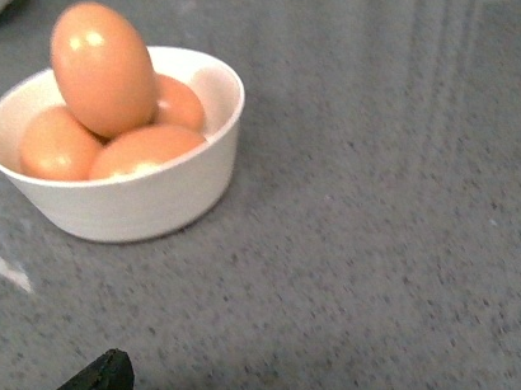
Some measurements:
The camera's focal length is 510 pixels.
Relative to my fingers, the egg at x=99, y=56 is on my left.
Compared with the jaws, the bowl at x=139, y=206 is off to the left.
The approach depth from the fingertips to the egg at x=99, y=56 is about 14.0 centimeters.
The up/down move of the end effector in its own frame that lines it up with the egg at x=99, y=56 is 3.6 centimeters up.
